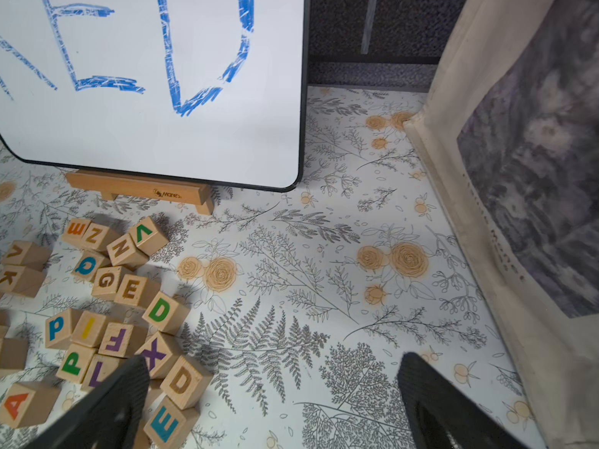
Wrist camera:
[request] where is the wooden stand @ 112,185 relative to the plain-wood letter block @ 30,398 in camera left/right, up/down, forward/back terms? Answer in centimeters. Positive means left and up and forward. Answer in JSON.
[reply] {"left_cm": -3.0, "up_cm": 19.8, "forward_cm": 7.8}
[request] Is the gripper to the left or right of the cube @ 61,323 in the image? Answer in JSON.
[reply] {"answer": "right"}
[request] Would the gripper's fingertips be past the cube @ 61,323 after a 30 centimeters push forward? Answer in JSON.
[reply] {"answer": true}
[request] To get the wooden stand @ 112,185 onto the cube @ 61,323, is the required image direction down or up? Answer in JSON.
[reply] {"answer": "down"}
